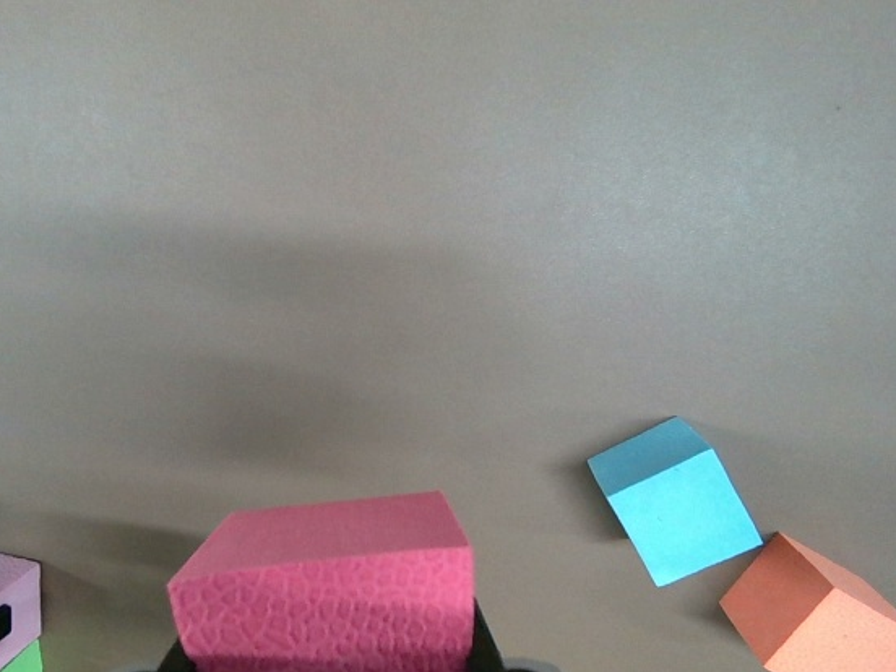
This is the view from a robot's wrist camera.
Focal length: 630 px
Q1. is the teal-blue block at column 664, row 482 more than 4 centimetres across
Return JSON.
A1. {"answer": true}

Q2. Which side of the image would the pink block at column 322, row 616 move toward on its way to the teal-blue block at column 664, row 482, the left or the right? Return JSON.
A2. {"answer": "right"}

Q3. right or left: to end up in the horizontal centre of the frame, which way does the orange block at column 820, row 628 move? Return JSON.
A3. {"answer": "left"}

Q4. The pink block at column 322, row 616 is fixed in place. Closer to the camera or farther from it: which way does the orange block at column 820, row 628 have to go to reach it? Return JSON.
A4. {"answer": "closer"}

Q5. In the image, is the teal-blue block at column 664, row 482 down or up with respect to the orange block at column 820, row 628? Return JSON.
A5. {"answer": "up"}

